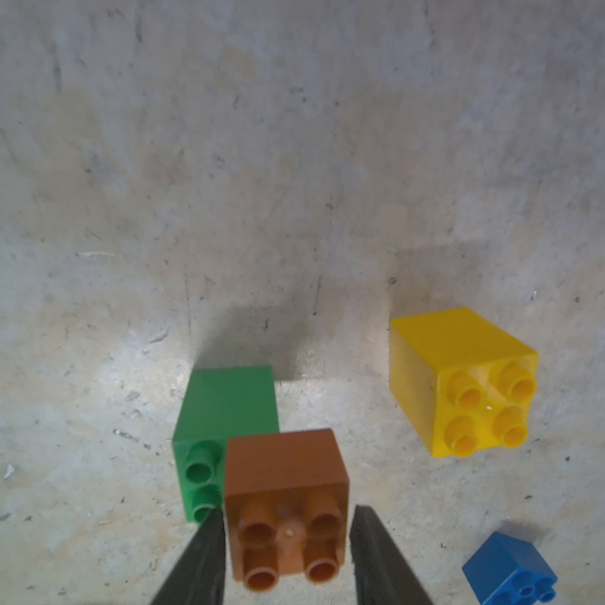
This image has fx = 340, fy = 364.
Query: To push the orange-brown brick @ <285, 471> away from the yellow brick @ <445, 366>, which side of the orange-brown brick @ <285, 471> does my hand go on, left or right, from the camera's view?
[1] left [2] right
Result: 2
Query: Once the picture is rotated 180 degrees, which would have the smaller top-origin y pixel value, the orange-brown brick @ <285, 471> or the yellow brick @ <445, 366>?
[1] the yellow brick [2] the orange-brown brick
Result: 2
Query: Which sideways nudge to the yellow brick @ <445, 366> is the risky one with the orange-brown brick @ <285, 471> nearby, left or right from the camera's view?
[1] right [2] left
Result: 2
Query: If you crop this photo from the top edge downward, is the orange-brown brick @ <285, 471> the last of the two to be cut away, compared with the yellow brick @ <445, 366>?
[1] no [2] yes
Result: 2
